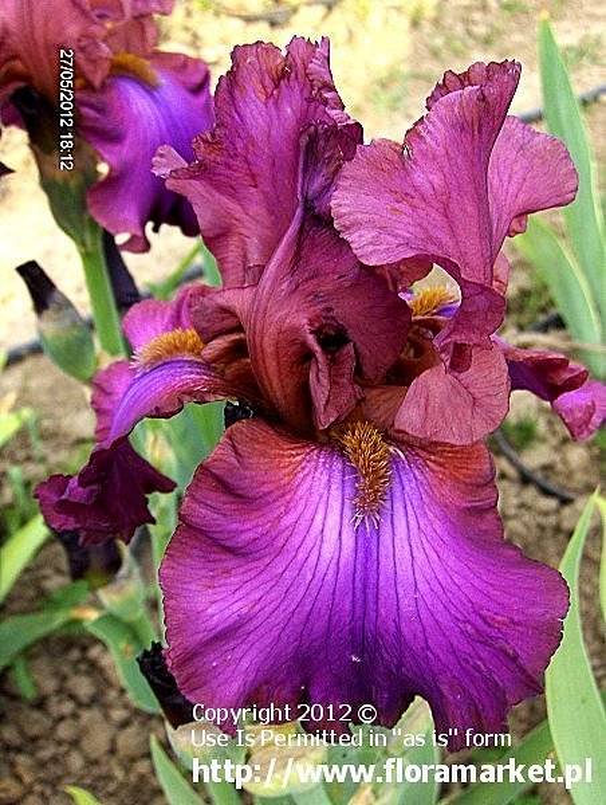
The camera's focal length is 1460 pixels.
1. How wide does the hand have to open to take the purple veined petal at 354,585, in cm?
7.3 cm
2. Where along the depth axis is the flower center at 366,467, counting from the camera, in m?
0.277 m
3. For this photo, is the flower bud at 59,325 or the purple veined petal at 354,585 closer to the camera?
the purple veined petal
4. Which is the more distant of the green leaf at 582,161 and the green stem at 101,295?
the green leaf
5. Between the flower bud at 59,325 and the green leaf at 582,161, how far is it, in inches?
7.1 in
